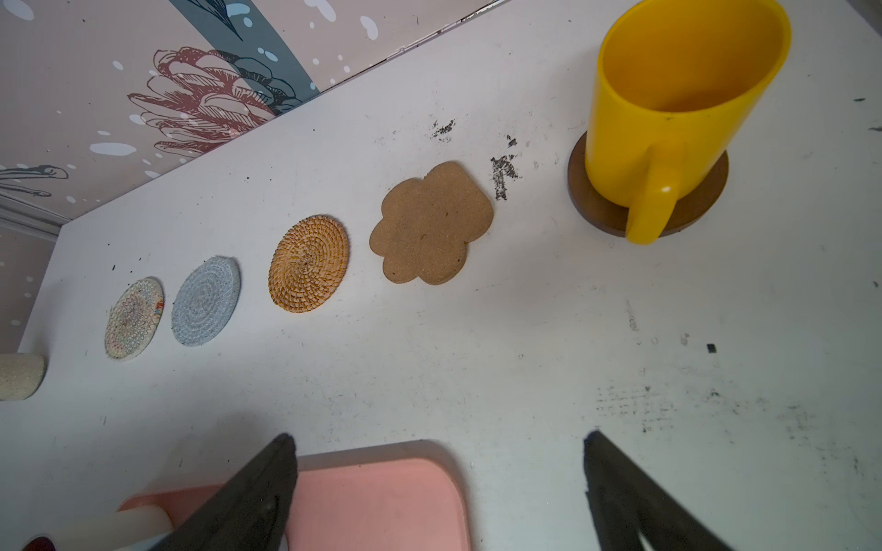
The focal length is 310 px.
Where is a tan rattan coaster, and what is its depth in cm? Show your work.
Pixel: (310, 259)
Endpoints: (286, 309), (332, 218)
Size in pixels = sqrt((332 - 286)**2 + (309 - 218)**2) = 102 px
Physical size ~ 10.6 cm
Depth = focal length * physical size / size in pixels = 310 * 10.6 / 102 = 32.2 cm
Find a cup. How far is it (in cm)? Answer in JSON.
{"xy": [690, 62], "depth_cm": 19.4}
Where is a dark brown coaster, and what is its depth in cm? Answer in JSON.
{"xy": [607, 216], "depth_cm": 24.3}
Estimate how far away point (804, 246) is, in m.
0.204
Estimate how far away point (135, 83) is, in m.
0.437
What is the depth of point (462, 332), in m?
0.267
